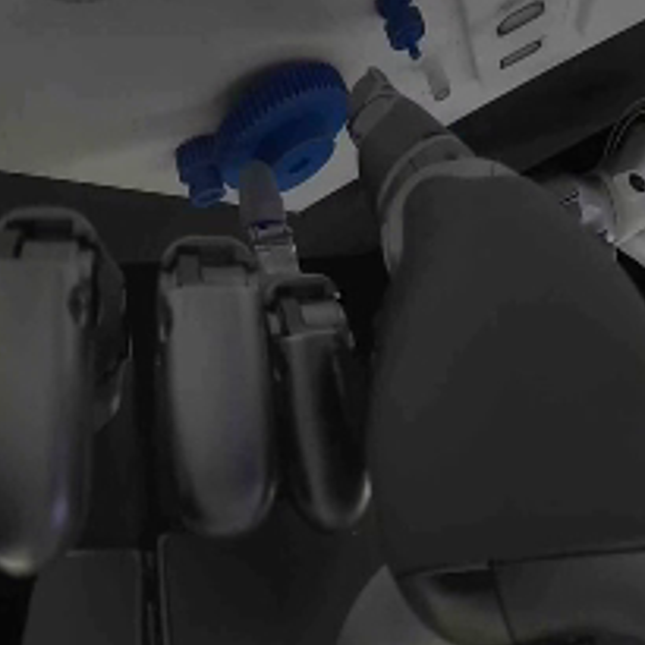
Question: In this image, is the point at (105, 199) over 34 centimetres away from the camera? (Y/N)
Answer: N

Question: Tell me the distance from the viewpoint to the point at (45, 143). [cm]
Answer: 12.9

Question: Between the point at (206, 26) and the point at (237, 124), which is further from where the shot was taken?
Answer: point at (237, 124)

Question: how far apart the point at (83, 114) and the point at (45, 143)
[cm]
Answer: 1.9

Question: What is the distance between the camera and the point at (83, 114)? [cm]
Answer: 12.6

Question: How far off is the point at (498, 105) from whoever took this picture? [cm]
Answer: 28.0

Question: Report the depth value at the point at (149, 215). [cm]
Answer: 23.0

